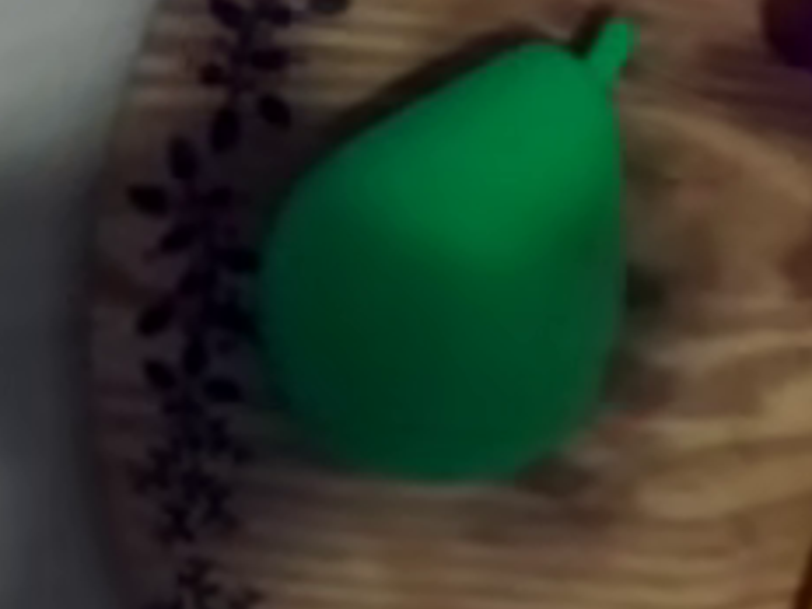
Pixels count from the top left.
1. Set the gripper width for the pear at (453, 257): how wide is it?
Roughly 6.0cm.
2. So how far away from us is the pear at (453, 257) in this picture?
Roughly 21.5cm.
